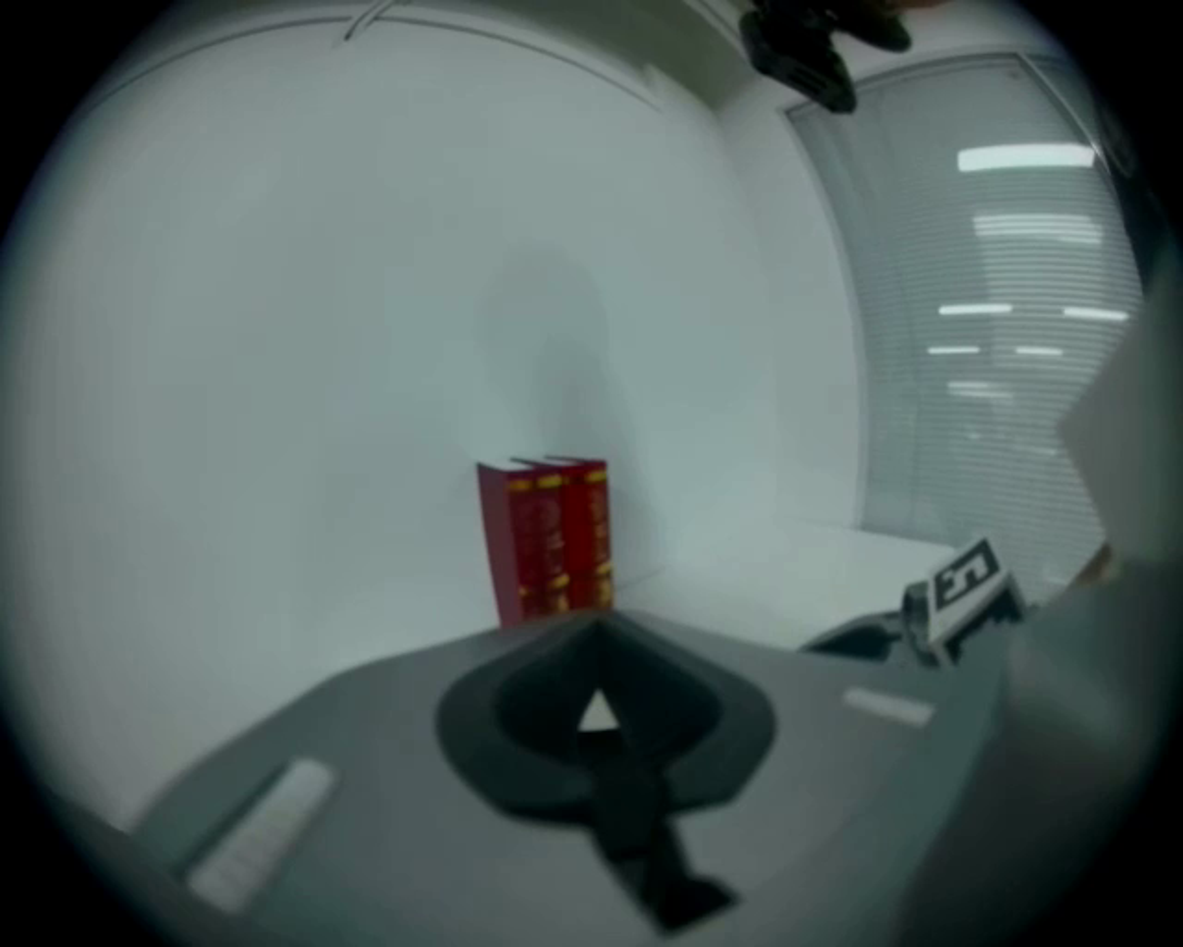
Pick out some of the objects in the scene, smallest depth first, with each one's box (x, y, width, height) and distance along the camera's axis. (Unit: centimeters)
- red book: [477, 462, 92, 165], 22.8 cm
- red book: [529, 457, 85, 152], 25.9 cm

